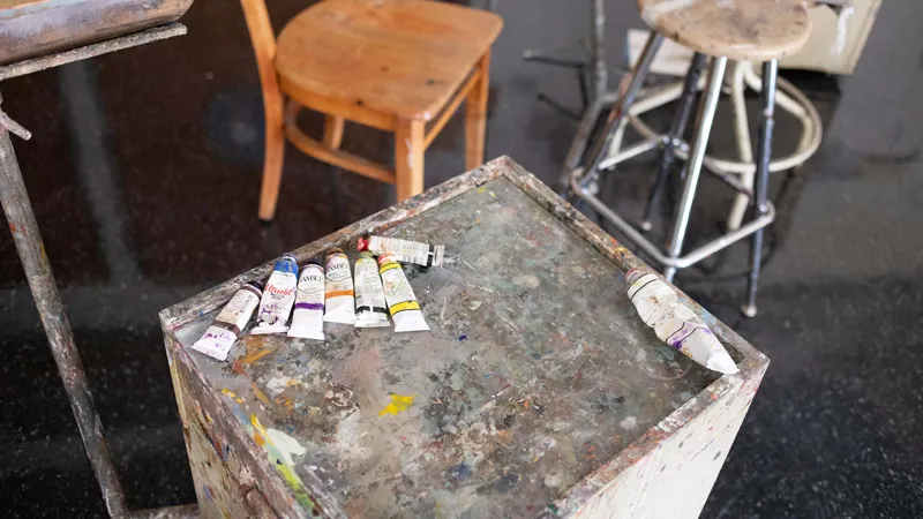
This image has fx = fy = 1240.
Query: What's the distance from my viewpoint to the metal stool leg at (762, 178) (feet)?
Result: 6.9 feet
